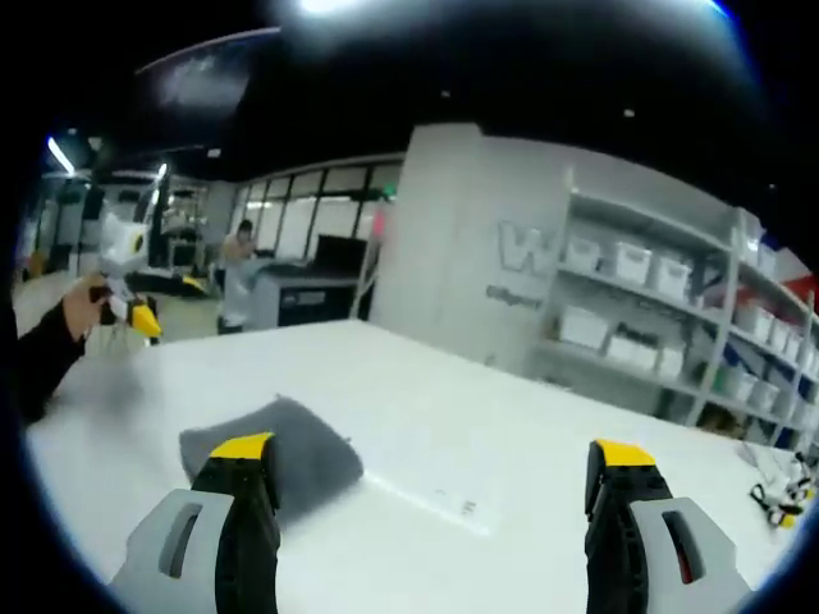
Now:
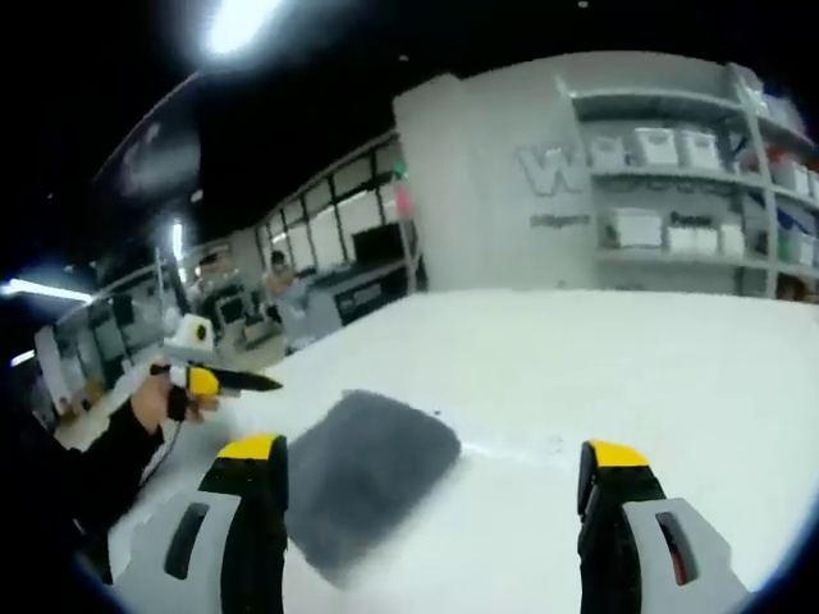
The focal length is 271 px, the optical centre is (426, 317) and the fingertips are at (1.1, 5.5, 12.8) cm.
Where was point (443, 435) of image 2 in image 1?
[351, 459]
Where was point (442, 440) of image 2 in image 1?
[348, 463]
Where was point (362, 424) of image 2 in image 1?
[287, 429]
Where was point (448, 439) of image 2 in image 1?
[354, 464]
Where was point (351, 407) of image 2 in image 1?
[281, 411]
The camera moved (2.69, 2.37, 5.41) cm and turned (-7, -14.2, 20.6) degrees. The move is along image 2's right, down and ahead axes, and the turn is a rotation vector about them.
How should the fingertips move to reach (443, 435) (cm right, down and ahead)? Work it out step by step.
In image 1: (351, 459)
Lens distortion: too large to triangulate
Depth by eye ≈ 26.7 cm
Right of the camera ≈ 1.8 cm
Down from the camera ≈ 12.4 cm
Offset = (right, down, depth) - fingertips = (1.8, 12.4, 26.7) - (1.1, 5.5, 12.8) = (0.7, 6.9, 13.9) cm
Between the fingers? no
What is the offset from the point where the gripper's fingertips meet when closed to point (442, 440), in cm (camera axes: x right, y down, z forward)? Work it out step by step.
In image 1: (348, 463)
Lens distortion: too large to triangulate
Depth by eye ≈ 26.3 cm
Right of the camera ≈ 1.6 cm
Down from the camera ≈ 12.9 cm
Offset = (right, down, depth) - fingertips = (1.6, 12.9, 26.3) - (1.1, 5.5, 12.8) = (0.5, 7.4, 13.5) cm
Between the fingers? no
